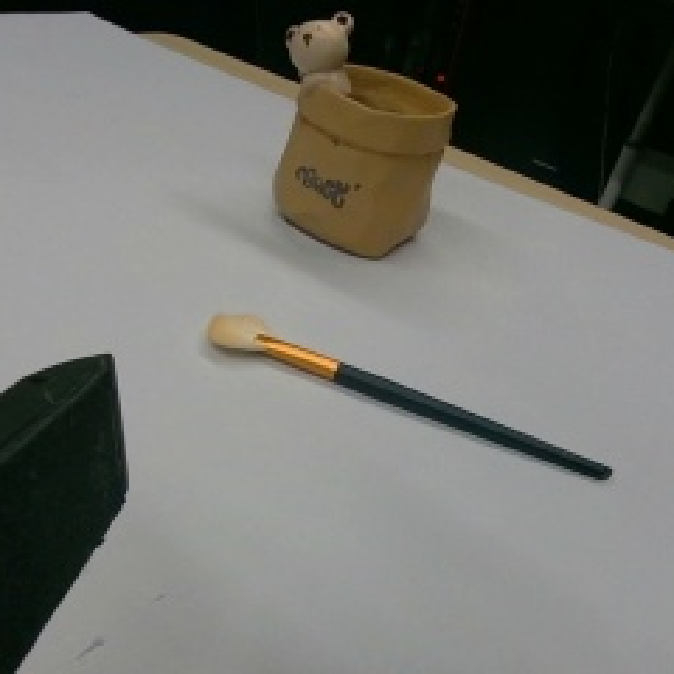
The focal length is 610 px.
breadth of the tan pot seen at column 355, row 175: 7 cm.
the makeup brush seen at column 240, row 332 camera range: 24 cm.
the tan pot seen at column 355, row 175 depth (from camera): 29 cm.
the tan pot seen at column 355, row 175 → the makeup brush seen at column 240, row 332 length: 10 cm.
